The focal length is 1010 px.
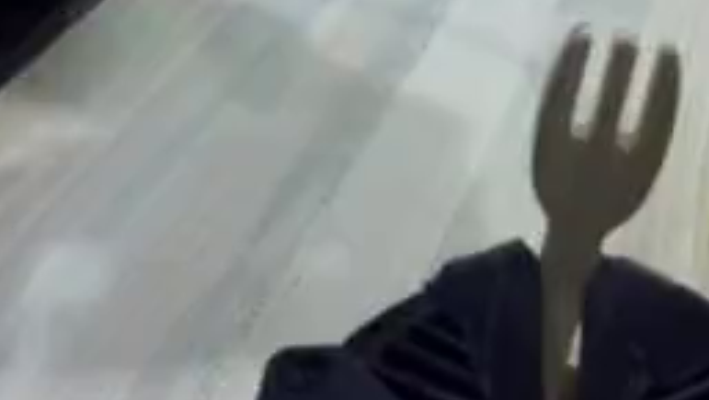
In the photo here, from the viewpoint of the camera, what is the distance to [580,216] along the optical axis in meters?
0.189

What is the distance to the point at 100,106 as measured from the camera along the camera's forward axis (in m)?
0.435

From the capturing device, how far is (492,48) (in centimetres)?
45.5

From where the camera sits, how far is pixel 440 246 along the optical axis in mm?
354

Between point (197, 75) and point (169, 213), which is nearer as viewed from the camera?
point (169, 213)

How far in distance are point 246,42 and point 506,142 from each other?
135mm

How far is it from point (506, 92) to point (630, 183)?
0.804 feet

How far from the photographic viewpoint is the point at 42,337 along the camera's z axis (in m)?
0.335

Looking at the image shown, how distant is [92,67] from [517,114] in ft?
0.593

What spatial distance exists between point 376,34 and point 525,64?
0.071m

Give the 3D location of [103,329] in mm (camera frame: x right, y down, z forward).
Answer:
(-77, 41, 336)

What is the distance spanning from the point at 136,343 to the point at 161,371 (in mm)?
15

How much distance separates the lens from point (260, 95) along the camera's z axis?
1.425 ft

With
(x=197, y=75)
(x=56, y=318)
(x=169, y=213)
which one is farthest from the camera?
(x=197, y=75)

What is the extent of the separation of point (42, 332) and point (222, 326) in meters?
0.054

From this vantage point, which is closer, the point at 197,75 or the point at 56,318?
the point at 56,318

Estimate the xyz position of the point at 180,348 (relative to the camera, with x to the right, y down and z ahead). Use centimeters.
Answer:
(-5.2, 4.6, 32.6)

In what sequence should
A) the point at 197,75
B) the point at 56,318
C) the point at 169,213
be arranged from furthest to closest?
the point at 197,75
the point at 169,213
the point at 56,318

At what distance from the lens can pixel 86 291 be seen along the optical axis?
1.149ft

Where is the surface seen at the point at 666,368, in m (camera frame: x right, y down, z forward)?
(0.051, 0.028, 0.158)

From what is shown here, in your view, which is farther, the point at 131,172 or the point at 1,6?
the point at 1,6

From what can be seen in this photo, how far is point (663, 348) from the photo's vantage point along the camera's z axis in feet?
0.532

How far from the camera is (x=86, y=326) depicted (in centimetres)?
33.8
